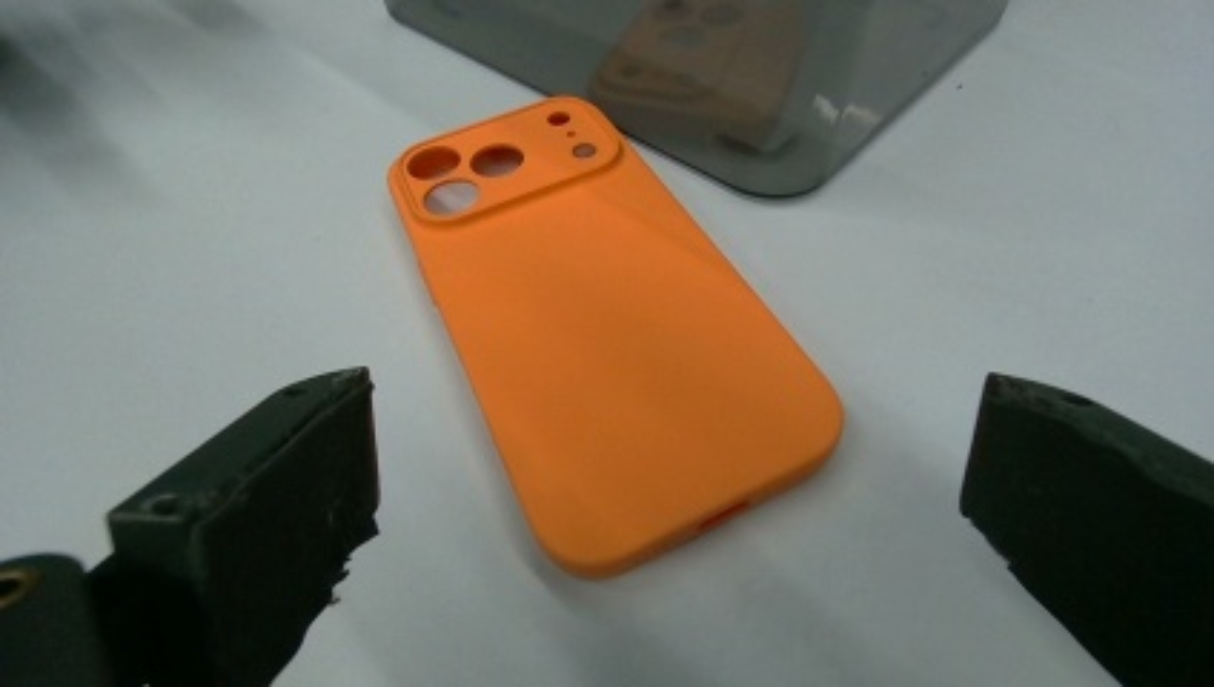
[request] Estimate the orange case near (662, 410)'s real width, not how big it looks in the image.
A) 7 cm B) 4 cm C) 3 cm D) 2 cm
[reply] A
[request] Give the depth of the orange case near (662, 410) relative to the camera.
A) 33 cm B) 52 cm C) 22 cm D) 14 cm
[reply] D
